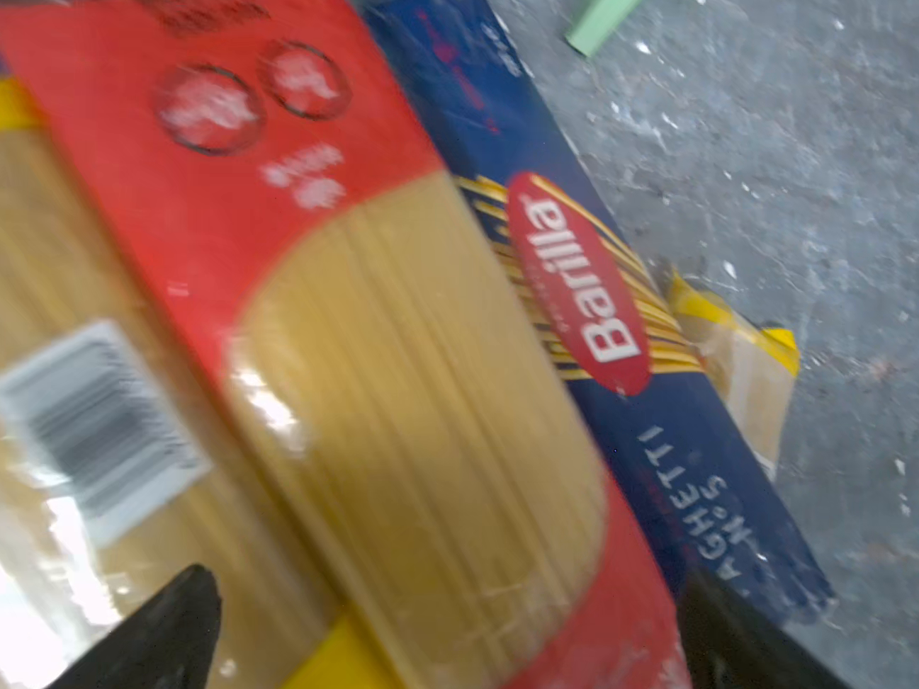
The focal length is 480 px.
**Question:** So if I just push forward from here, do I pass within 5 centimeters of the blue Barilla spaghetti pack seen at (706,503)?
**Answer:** no

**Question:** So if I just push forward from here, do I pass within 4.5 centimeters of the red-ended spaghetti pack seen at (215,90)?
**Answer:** no

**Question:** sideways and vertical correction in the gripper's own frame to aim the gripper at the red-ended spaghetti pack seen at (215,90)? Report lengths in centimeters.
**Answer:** The gripper should go 5.6 centimeters left and 8.2 centimeters up.

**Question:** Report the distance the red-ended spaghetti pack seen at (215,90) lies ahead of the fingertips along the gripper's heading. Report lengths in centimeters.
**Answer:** 5.6 centimeters along the approach axis.

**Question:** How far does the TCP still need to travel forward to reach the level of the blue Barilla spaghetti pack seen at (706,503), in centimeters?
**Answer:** Something like 5.9 centimeters.

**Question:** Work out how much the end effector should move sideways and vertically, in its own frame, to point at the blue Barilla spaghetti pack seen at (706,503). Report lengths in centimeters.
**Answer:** It's 8.6 centimeters right and 4.0 centimeters down.

